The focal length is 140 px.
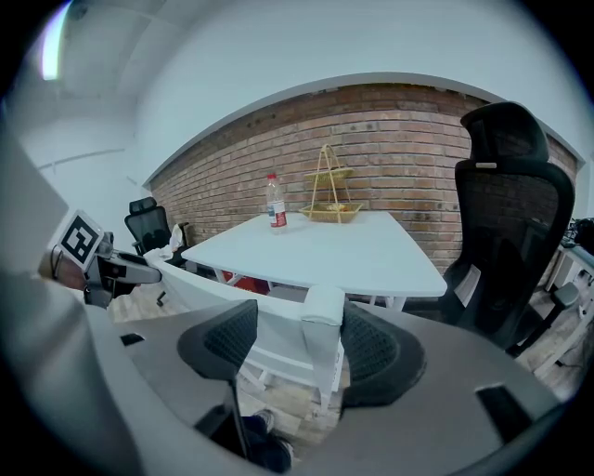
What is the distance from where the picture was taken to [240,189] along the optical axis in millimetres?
967

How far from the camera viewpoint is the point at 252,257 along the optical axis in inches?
14.96

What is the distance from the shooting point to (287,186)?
83.7 cm

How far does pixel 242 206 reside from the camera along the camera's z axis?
3.332 feet

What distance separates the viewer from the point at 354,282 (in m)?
0.24

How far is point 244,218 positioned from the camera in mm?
1051

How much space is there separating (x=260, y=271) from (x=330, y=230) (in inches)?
11.91

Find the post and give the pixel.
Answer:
(324,321)

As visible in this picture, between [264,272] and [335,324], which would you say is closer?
[335,324]

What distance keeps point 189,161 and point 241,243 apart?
4.111 feet

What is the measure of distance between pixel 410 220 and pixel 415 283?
24.40 inches

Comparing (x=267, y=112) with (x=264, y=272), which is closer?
(x=264, y=272)

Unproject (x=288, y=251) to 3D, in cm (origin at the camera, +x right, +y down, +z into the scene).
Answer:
(-2.8, 4.8, 39.4)

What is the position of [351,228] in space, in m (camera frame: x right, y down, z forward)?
(0.197, -0.023, 0.502)

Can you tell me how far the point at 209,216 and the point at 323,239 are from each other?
1214 mm

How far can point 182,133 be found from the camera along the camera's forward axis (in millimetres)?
826

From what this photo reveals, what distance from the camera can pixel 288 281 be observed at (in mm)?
282

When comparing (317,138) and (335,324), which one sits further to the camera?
(317,138)
